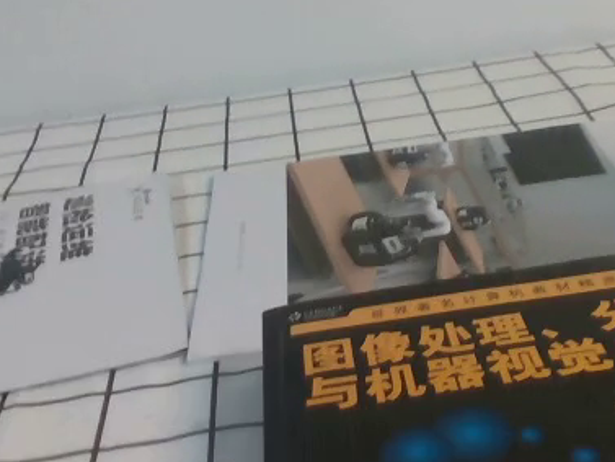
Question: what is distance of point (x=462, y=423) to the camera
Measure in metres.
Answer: 0.34 meters or so.

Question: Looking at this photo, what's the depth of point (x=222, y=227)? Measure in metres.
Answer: Looks like 0.58 meters.

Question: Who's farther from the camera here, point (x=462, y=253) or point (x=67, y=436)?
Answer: The farther one is point (x=462, y=253).

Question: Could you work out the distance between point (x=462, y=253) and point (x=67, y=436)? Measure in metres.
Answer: Just about 0.22 meters.

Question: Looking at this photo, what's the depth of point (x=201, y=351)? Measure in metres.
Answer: It's about 0.47 meters away.

